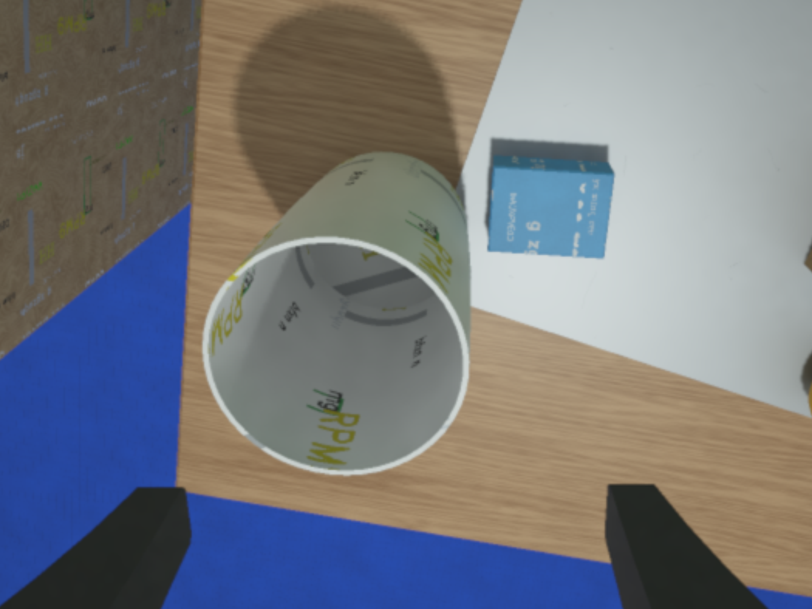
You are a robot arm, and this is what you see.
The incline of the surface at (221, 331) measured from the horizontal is 90°.
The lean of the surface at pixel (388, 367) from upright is 2°.
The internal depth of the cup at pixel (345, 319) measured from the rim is 13 cm.
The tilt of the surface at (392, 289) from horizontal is 0°.
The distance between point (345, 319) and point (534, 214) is 10 cm.
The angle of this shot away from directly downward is 25°.
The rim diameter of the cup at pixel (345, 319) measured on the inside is 8 cm.
